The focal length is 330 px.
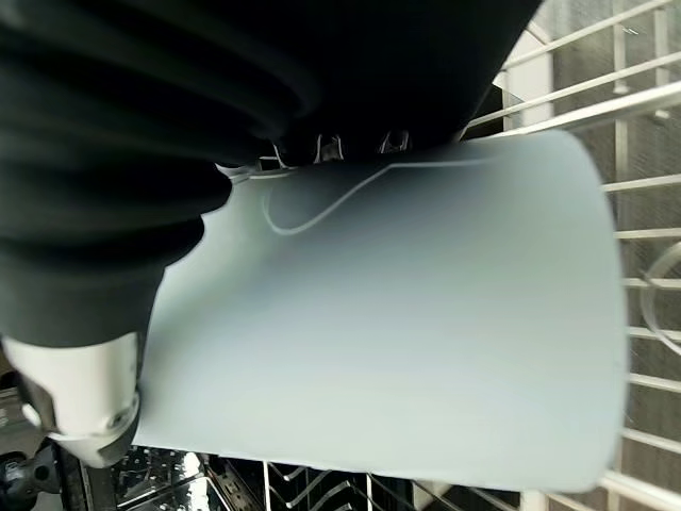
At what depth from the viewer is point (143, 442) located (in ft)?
0.350

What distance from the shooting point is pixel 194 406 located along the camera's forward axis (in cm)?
9.6

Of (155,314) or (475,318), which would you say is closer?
(475,318)

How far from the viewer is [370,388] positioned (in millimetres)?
78

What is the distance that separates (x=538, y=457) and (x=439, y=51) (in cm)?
8.7

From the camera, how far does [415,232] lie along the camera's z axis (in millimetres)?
77

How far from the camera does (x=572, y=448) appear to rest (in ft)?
0.225

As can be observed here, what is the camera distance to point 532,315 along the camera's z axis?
68 mm

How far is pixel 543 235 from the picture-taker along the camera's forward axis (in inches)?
2.74

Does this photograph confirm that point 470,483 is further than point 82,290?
Yes

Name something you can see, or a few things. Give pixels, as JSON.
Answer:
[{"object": "cup", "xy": [403, 319]}]

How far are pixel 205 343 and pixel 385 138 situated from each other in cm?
7.8

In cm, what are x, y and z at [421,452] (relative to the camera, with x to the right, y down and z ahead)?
(2.4, 4.3, 8.1)

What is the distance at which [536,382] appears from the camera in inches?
2.65

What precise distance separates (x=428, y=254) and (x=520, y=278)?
1.9 centimetres

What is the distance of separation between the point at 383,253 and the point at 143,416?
0.286ft

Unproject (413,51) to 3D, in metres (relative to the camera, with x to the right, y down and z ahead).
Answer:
(0.018, -0.044, 0.067)
